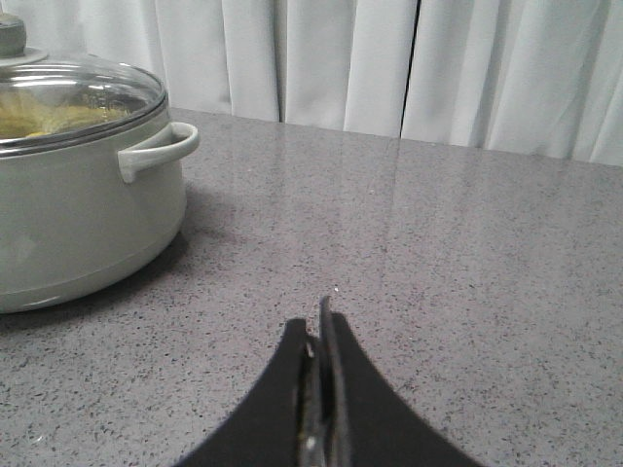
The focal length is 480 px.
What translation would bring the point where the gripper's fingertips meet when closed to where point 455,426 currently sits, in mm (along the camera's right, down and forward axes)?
(86, 93, 178)

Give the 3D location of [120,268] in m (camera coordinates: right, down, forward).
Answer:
(-0.145, 0.035, 0.372)

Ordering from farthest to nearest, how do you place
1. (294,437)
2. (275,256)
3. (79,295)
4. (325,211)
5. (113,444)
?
(325,211)
(275,256)
(79,295)
(113,444)
(294,437)

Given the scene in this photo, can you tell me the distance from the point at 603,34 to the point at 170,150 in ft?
1.877

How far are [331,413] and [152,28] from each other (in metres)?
0.823

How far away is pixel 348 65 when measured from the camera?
28.87 inches

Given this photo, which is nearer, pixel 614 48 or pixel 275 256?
pixel 275 256

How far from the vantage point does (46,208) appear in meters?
0.316

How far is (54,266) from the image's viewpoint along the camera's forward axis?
0.336 meters

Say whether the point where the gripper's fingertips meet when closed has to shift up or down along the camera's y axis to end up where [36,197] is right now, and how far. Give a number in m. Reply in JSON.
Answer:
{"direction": "up", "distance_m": 0.048}

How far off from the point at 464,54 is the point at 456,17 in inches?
1.97

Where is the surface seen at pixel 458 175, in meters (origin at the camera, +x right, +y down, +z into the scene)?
(0.195, -0.061, 0.622)

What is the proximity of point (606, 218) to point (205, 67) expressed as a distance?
61.3cm

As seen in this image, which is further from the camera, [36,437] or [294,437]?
[36,437]

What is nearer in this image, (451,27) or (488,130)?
(451,27)

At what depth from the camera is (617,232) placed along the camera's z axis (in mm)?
511

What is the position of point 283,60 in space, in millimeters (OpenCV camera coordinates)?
(-39, -254, 757)

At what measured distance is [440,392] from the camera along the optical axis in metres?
0.316

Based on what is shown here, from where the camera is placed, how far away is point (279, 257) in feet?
1.459

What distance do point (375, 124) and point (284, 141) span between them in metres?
0.149

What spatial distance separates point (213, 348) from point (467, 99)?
52.7 cm

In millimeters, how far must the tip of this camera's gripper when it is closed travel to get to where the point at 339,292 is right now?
288

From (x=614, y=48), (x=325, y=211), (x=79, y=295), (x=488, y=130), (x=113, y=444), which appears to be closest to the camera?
(x=113, y=444)

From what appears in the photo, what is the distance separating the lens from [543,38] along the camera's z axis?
24.47 inches

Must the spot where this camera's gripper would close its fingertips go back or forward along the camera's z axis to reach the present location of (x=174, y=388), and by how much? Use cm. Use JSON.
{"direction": "forward", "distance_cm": 19.5}

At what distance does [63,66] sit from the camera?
0.471 metres

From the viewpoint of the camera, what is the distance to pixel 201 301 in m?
0.387
